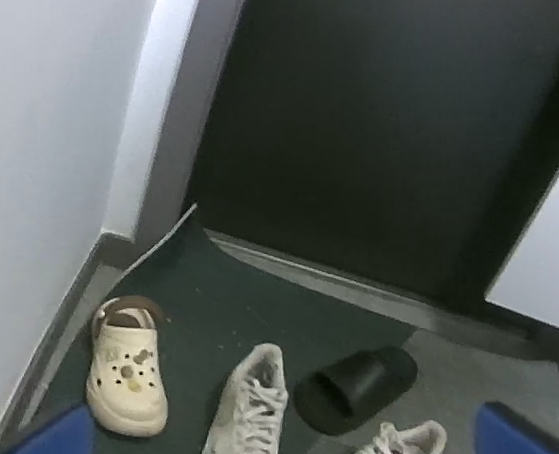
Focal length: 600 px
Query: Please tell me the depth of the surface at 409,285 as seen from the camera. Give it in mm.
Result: 1288 mm
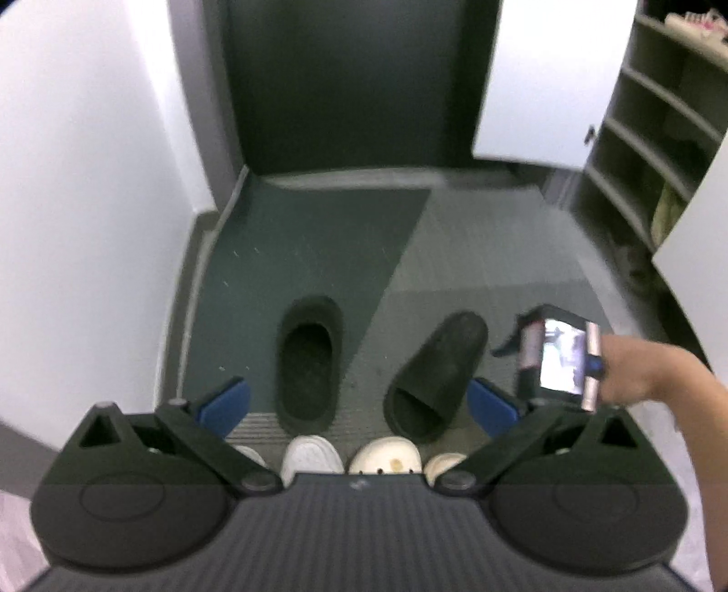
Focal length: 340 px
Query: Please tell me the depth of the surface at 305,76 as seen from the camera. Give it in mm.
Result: 787 mm
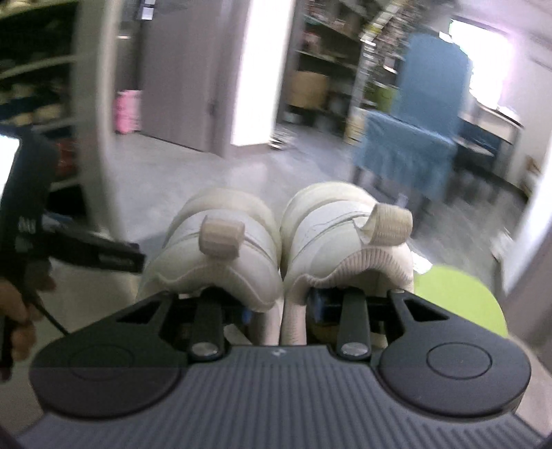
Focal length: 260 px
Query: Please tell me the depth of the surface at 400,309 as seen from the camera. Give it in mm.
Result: 75 mm
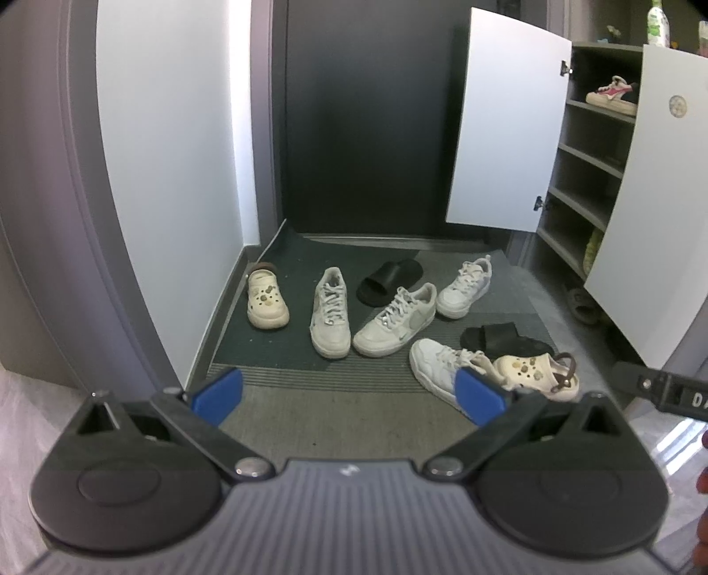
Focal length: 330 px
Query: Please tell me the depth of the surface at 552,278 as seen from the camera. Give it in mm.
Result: 1151 mm
